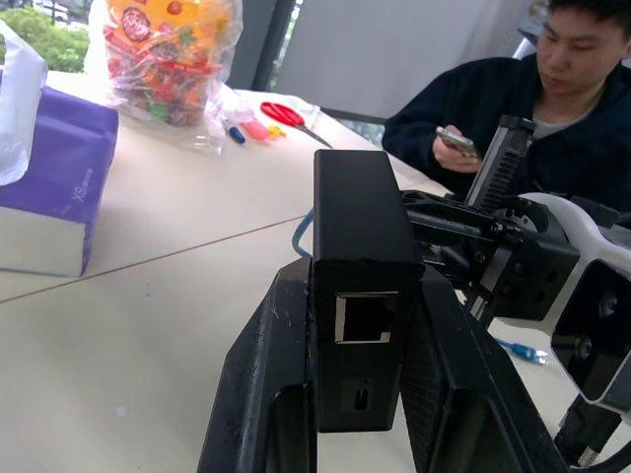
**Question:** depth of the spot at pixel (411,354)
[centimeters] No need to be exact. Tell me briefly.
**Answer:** It's 8 centimetres away.

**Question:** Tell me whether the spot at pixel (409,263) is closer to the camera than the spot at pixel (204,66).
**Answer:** Yes

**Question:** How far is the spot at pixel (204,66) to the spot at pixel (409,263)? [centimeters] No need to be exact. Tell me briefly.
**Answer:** Around 43 centimetres.

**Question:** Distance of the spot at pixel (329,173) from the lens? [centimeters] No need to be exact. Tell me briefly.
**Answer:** 10 centimetres.

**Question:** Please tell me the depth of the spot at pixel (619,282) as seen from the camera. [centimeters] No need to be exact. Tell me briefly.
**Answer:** Approximately 13 centimetres.

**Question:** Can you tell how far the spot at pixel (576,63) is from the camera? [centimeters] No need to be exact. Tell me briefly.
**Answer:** Looks like 76 centimetres.

